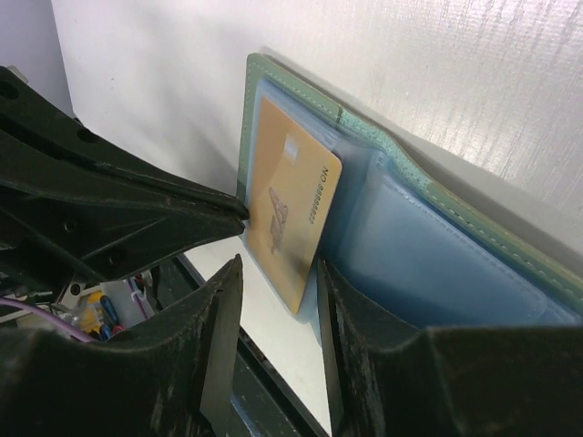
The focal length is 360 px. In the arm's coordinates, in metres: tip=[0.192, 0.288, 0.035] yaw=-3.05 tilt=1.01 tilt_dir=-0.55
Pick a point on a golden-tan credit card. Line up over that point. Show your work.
Golden-tan credit card: pixel (296, 172)
Spot straight below the gripper: (299, 260)
Error right in the picture ~ 0.001 m
Error up in the picture ~ 0.039 m
Picture right, in the arm's axes = (cos(yaw), sin(yaw)) = (cos(-3.05), sin(-3.05)) = (-0.996, -0.091)
Picture up, in the arm's axes = (-sin(yaw), cos(yaw)) = (0.091, -0.996)
Move = error right * picture right + error up * picture up = 0.001 * (-0.996, -0.091) + 0.039 * (0.091, -0.996) = (0.003, -0.039) m
Target = tip + move = (0.192, 0.288) + (0.003, -0.039) = (0.195, 0.249) m
Distance to move = sqrt(0.003**2 + (-0.039)**2) = 0.039 m
Already lined up (within 0.02 m)? 0.039 >= 0.02, so no
